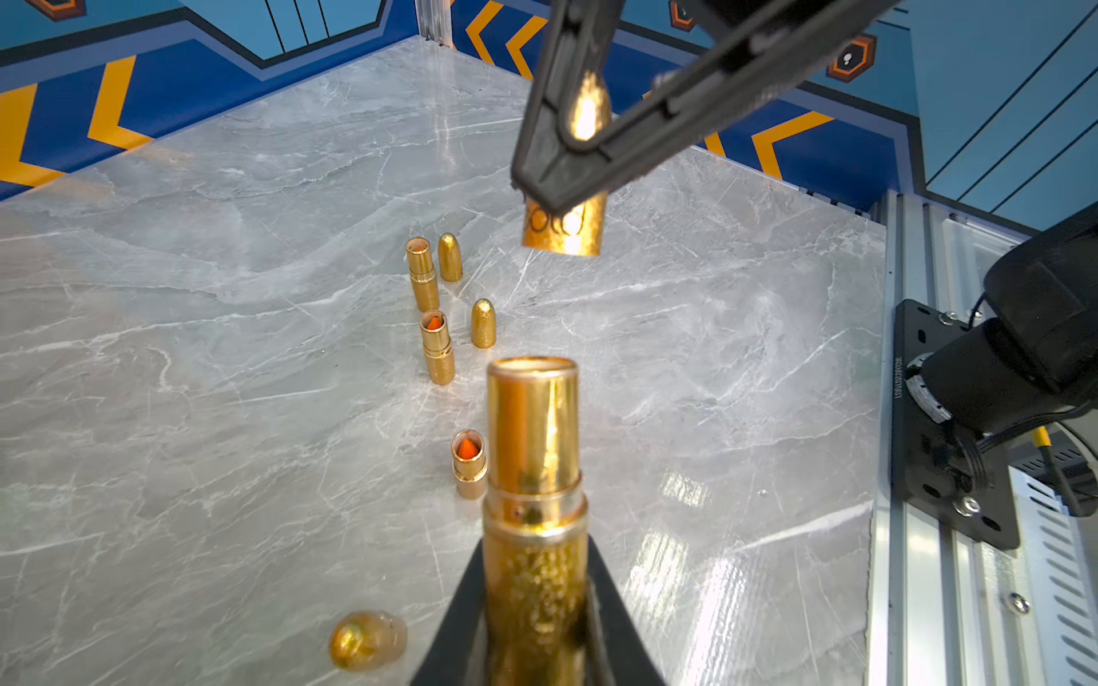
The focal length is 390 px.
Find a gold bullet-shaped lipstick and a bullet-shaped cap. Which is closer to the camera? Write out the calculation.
Gold bullet-shaped lipstick: pixel (535, 501), depth ≈ 6.3 cm
Bullet-shaped cap: pixel (482, 327), depth ≈ 28.2 cm
Comparison: 6.3 < 28.2
Answer: gold bullet-shaped lipstick
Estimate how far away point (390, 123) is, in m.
0.46
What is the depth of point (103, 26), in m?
0.37
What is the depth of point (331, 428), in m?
0.25
